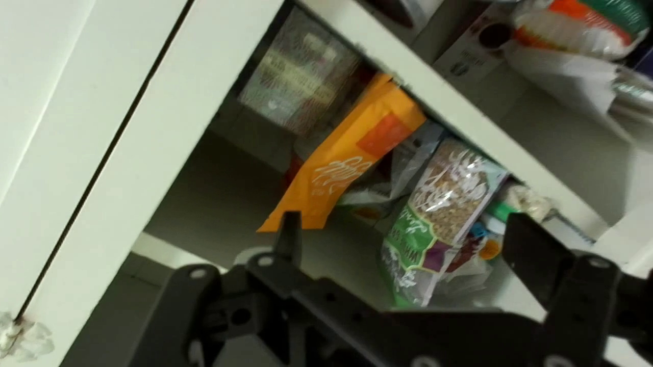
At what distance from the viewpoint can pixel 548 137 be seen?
49.7 cm

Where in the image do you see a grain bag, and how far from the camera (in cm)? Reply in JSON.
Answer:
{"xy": [438, 204], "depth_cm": 38.3}

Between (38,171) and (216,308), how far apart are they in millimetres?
233

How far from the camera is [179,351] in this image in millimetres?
79

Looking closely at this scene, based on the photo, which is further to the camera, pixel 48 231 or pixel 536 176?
pixel 536 176

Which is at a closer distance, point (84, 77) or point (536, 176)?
point (84, 77)

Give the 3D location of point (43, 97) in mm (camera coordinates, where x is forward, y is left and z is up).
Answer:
(245, 186, 57)

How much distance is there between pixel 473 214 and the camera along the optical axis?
0.37m

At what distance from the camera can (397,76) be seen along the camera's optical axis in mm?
289

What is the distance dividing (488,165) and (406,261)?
14.2cm

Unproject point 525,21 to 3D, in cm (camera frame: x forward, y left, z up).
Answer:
(41.4, -21.8, 18.1)

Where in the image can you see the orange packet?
[331, 173]

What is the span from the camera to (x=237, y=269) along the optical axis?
11.9 cm

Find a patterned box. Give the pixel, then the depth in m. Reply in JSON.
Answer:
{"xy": [301, 71], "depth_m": 0.328}

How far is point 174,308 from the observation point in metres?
0.09

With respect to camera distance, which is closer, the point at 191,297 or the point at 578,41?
the point at 191,297

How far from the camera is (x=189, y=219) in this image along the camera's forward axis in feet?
1.19

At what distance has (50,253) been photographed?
0.29m

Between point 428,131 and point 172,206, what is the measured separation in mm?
282

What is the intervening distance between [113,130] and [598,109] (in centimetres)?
43.5
